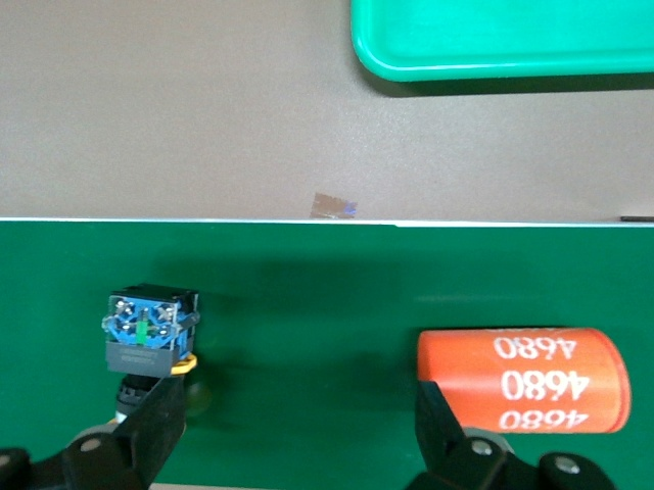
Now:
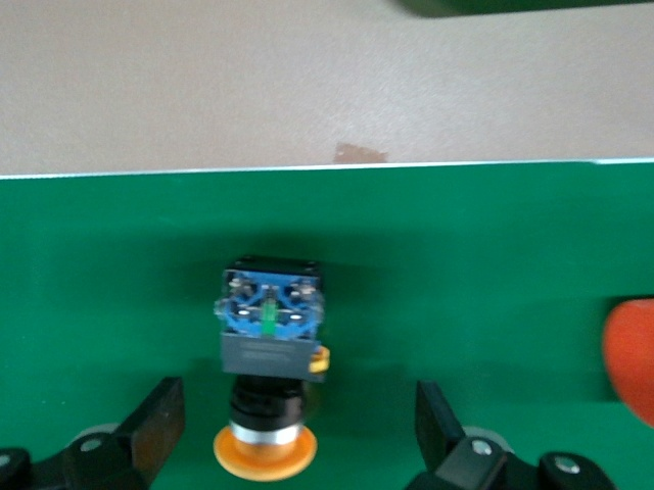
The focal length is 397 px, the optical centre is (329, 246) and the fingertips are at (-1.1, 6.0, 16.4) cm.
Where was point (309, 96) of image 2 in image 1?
[293, 155]
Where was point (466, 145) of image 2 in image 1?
[421, 198]
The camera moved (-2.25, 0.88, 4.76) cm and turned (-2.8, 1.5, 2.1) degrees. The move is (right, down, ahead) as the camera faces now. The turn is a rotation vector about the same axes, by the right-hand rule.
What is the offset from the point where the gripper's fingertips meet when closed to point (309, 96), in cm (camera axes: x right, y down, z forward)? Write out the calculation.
In image 1: (293, 155)
Lens distortion: small
Without the rotation = (293, 155) rotated by (2.8, -1.5, -2.1) degrees = (278, 136)
Parallax in y = 136 - 96 = 40 px
Pixels from centre = 136 - 246 = -110 px
Depth = (focal length * move down - pixels from centre * move ahead) / parallax = (397 * 0.88 - (-110) * 4.76) / 40 = (349.36 - (-523.6)) / 40 = 872.96 / 40 = 21.8 cm
Right of the camera = (x - centre x) * depth / focal length = (309 - 329) * 21.8 / 397 = -1.1 cm
Down from the camera = (y - centre y) * depth / focal length = (96 - 246) * 21.8 / 397 = -8.2 cm
Offset = (right, down, depth) - fingertips = (-1.1, -8.2, 21.8) - (-1.1, 6.0, 16.4) = (0.0, -14.2, 5.4) cm
Between the fingers? no
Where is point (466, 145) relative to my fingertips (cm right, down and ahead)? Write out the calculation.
In image 1: (421, 198)
Lens distortion: small
Without the rotation = (421, 198) rotated by (2.8, -1.5, -2.1) degrees = (409, 175)
Parallax in x = 409 - 466 = -57 px
Pixels from centre = 409 - 329 = 80 px
Depth = (focal length * move right - pixels from centre * move ahead) / parallax = (397 * (-2.25) - 80 * 4.76) / (-57) = (-893.25 - 380.8) / (-57) = -1274.05 / (-57) = 22.4 cm
Right of the camera = (x - centre x) * depth / focal length = (466 - 329) * 22.4 / 397 = 7.7 cm
Down from the camera = (y - centre y) * depth / focal length = (145 - 246) * 22.4 / 397 = -5.7 cm
Offset = (right, down, depth) - fingertips = (7.7, -5.7, 22.4) - (-1.1, 6.0, 16.4) = (8.8, -11.7, 6.0) cm
Between the fingers? no
